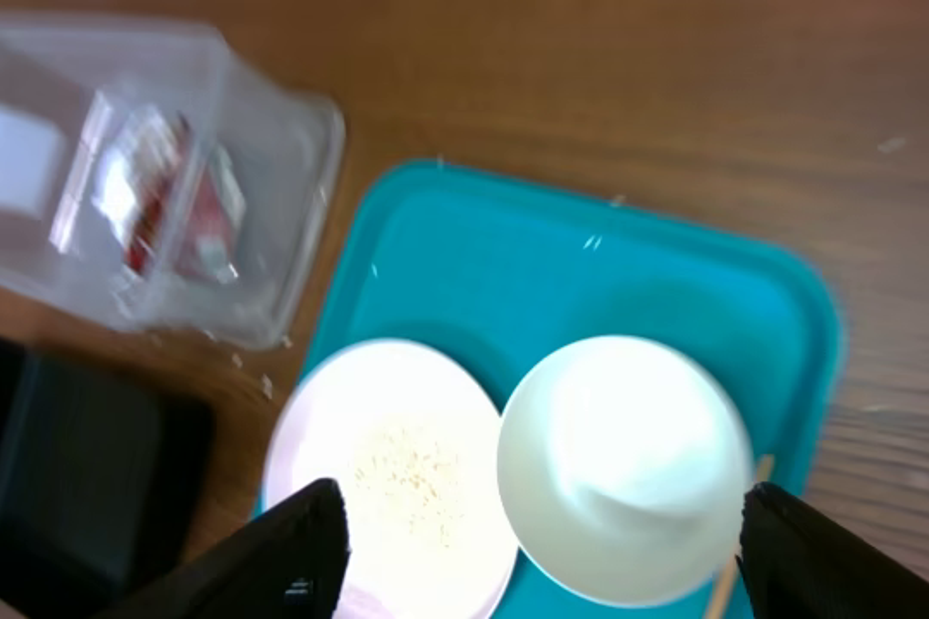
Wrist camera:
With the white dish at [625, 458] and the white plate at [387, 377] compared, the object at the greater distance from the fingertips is the white plate.
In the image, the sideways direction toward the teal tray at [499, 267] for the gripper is left.
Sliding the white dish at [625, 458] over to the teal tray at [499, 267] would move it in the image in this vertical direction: up.
